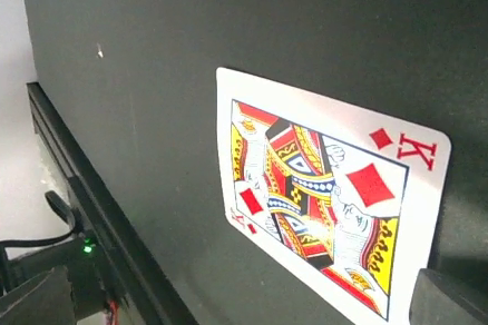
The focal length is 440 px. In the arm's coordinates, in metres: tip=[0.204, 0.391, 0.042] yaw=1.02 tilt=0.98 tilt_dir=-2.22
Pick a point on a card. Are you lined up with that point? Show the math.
Card: pixel (332, 184)
Spot straight below the gripper: (353, 241)
Offset right in the picture ≈ -0.009 m
Offset up in the picture ≈ 0.013 m
Picture right, in the arm's axes = (cos(yaw), sin(yaw)) = (cos(1.02), sin(1.02)) = (0.523, 0.852)
Picture up, in the arm's axes = (-sin(yaw), cos(yaw)) = (-0.852, 0.523)
Move = offset right * picture right + offset up * picture up = -0.009 * (0.523, 0.852) + 0.013 * (-0.852, 0.523) = (-0.016, -0.001) m
Goal = tip + move = (0.204, 0.391) + (-0.016, -0.001) = (0.188, 0.390) m
Length of the move = sqrt((-0.016)^2 + (-0.001)^2) = 0.016 m
Lined up (within 0.02 m)? 0.016 < 0.02, so yes
